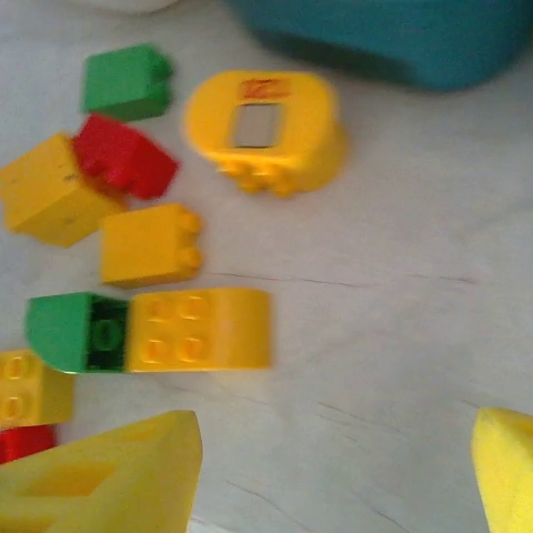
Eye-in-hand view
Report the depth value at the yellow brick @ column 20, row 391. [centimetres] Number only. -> 18
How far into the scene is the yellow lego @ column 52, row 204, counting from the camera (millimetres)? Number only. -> 184
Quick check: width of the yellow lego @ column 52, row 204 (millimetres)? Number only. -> 41
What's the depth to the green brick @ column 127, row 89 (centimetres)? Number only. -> 21
